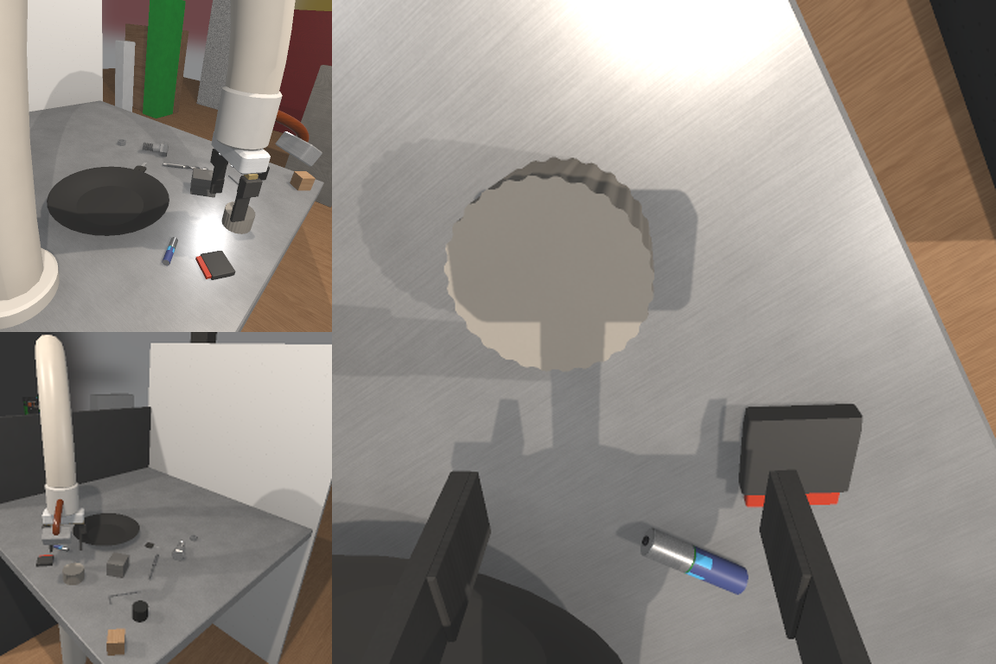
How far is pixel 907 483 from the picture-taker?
0.179 metres

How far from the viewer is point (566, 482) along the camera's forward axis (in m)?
0.172

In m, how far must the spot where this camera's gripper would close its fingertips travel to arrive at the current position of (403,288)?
0.089

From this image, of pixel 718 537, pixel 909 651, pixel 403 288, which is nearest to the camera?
pixel 403 288

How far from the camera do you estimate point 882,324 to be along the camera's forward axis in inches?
5.84

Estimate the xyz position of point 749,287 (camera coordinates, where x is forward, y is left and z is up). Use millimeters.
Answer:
(141, -24, 13)

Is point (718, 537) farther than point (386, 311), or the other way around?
point (718, 537)

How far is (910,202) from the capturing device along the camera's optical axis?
2.573 ft

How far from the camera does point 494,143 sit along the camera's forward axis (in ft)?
0.392

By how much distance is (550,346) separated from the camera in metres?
0.115

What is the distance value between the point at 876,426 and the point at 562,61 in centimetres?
14.6

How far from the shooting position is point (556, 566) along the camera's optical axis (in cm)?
19.3

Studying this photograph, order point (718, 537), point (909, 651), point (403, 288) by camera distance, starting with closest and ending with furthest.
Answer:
point (403, 288), point (718, 537), point (909, 651)

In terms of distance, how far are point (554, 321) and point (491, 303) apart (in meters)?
0.015

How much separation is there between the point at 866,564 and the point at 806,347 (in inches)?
4.29

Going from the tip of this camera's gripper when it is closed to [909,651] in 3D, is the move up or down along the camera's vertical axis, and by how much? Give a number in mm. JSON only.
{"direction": "down", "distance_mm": 113}

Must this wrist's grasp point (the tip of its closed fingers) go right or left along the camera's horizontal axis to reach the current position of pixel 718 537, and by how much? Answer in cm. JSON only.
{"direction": "right", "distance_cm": 3.0}

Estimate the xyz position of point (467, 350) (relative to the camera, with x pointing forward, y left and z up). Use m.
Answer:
(0.146, 0.061, -0.006)

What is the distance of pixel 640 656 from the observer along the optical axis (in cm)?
22.4

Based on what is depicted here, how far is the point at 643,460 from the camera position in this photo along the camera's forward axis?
16.9 cm

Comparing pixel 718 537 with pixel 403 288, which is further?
pixel 718 537

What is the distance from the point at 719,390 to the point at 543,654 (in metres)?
0.156

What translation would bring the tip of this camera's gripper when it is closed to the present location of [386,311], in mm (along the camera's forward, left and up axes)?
(35, 73, 43)

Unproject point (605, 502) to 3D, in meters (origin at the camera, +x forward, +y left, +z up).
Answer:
(0.178, 0.022, -0.063)

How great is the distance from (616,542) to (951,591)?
0.478 ft

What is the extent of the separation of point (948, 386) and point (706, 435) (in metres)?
0.080
